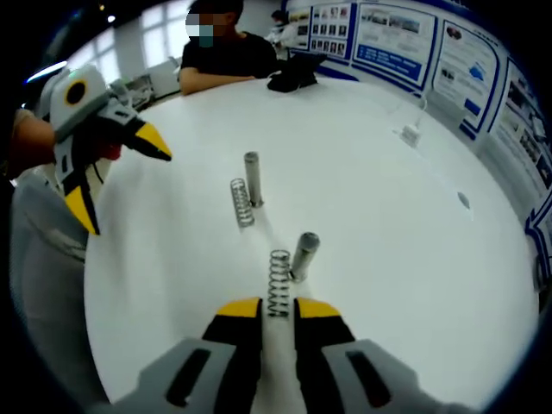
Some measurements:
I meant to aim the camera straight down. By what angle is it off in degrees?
~38 degrees
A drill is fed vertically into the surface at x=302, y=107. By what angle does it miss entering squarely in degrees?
~0 degrees
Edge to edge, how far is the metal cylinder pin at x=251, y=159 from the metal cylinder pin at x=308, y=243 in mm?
~72 mm
